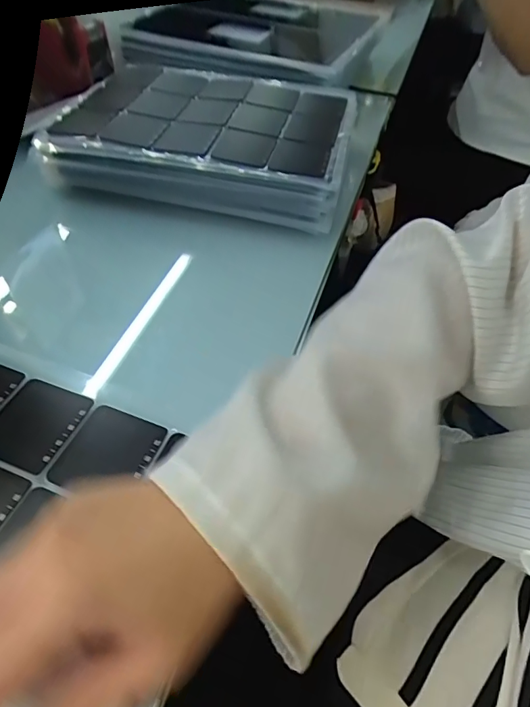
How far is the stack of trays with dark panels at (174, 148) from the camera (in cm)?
48.6
